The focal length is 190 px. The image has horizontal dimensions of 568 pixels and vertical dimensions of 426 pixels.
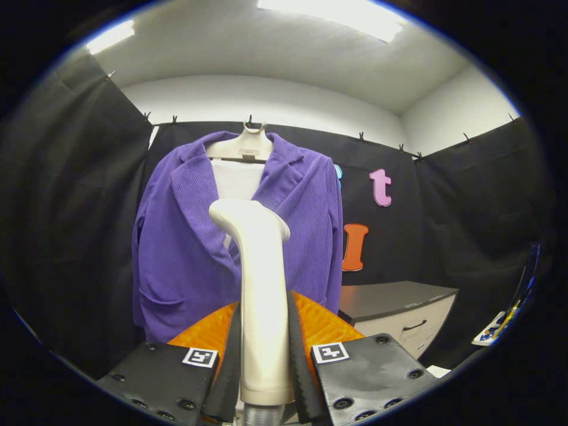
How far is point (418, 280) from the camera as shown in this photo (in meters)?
1.053

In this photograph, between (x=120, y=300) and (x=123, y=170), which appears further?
(x=123, y=170)

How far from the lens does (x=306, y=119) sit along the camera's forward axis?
5.835 feet

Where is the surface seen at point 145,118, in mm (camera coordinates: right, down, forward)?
(-987, -821, 985)

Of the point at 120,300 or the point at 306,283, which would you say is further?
the point at 120,300

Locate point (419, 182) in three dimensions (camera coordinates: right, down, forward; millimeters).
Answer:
(1090, -290, 1263)

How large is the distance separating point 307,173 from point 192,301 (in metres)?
0.363

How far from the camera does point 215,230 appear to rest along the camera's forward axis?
1.024ft

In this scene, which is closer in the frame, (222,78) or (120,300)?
(120,300)

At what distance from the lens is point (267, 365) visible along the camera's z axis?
6.7 cm

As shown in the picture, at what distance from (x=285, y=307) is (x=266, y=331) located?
0.023 metres

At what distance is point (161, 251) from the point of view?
29.8 cm

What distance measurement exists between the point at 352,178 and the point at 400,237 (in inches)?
21.27

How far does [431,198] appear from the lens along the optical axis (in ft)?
3.763

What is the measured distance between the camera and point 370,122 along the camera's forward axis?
1.966 meters

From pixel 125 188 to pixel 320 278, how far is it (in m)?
1.130

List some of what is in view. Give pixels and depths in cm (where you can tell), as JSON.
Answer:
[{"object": "white shirt", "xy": [237, 180], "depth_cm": 37.6}, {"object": "purple corduroy jacket", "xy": [190, 237], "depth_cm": 31.0}, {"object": "garment steamer", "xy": [262, 284], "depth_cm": 11.4}, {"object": "white hanger", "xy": [245, 145]}, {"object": "low cabinet", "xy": [404, 307], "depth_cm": 38.9}]

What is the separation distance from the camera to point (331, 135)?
48.28 inches
